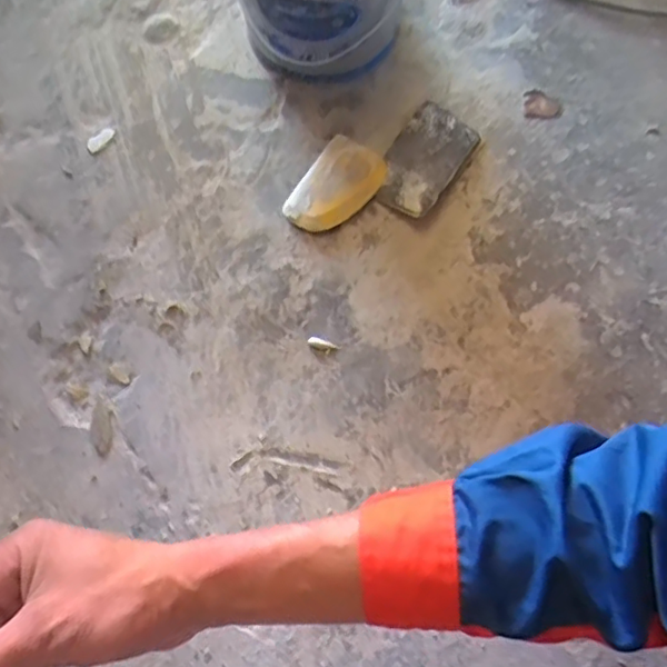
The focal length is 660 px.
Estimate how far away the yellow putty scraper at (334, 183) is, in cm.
61.8
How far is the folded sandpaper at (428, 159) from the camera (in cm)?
62.6
